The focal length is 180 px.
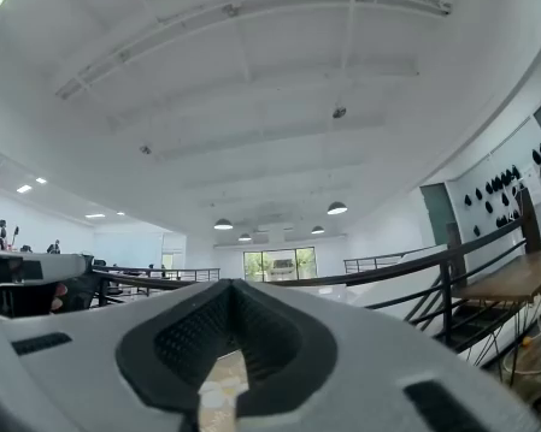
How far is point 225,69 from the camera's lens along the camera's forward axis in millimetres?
2020

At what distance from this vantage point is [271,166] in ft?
15.214

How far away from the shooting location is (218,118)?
293.3 cm

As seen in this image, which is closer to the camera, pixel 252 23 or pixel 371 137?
pixel 252 23

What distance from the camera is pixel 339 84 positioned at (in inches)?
97.85

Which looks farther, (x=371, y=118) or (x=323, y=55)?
(x=371, y=118)

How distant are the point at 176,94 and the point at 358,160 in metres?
4.690

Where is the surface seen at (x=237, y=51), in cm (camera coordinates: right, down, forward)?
(-32.4, -214.9, 178.6)

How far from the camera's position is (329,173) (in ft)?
16.877

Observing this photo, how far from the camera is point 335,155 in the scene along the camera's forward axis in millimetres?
4491

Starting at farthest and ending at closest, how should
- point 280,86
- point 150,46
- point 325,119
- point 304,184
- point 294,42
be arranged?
point 304,184 > point 325,119 > point 280,86 > point 294,42 > point 150,46

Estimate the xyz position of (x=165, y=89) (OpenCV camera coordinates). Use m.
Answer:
(-1.548, -1.950, 2.070)

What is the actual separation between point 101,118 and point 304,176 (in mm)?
4946

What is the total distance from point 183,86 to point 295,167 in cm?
337.2

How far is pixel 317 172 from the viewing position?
501.1cm

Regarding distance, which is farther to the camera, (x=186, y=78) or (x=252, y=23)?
(x=186, y=78)

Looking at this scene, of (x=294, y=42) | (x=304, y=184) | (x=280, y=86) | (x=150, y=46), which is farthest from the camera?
(x=304, y=184)

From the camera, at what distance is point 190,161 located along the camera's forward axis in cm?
392.2

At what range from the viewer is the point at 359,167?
5001 millimetres

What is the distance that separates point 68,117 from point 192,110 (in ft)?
7.525

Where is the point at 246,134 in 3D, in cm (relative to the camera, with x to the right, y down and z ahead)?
(-45.0, -166.6, 344.0)

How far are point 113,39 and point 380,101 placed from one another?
431.9cm

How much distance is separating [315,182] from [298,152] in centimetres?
153.4
